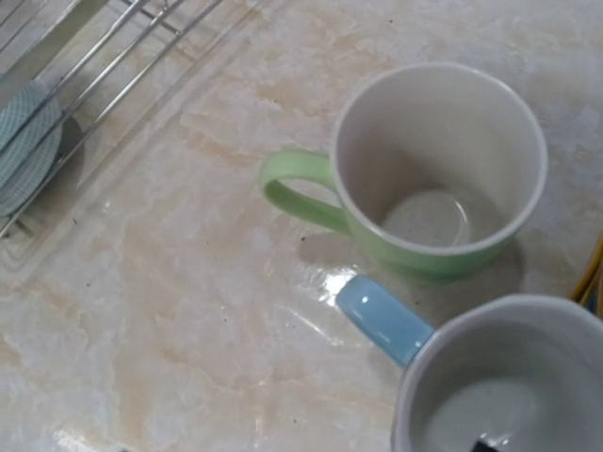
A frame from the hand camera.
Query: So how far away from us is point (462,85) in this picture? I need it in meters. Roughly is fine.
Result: 0.18 m or so.
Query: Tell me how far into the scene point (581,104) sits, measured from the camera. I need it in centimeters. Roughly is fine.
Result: About 27 cm.
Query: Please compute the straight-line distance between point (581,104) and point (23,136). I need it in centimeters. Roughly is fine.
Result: I get 36 cm.
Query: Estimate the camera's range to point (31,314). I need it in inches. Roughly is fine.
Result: I'd say 12 in.
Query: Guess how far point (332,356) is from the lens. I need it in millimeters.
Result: It's 254 mm away.
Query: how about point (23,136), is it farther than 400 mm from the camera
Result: no
